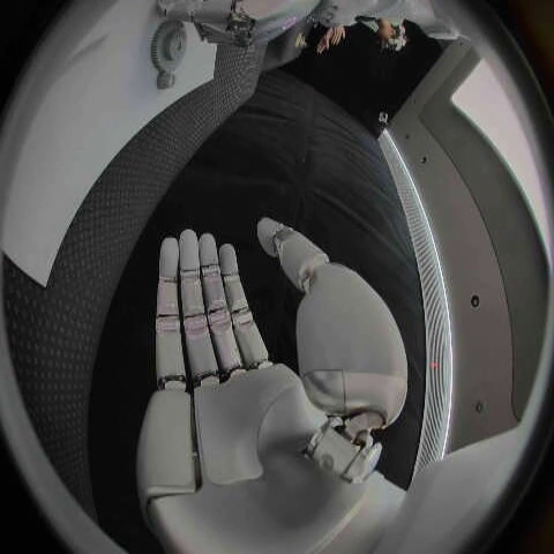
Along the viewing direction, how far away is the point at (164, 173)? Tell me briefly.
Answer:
Depth: 8.2in.
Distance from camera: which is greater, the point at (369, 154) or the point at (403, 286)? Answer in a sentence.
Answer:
My answer is the point at (369, 154).
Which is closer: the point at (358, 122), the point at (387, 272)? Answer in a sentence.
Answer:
That would be the point at (387, 272).
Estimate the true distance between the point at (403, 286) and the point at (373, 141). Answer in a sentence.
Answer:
It's about 74.2in.
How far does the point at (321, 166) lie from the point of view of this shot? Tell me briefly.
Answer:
38.4in.
